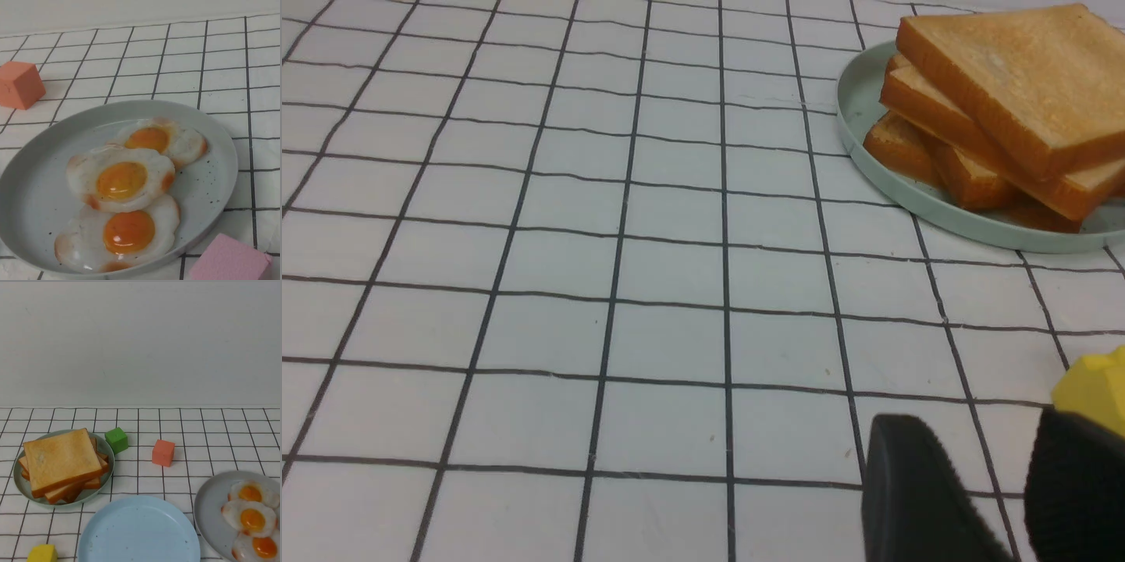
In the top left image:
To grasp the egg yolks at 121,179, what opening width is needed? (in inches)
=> 1.6
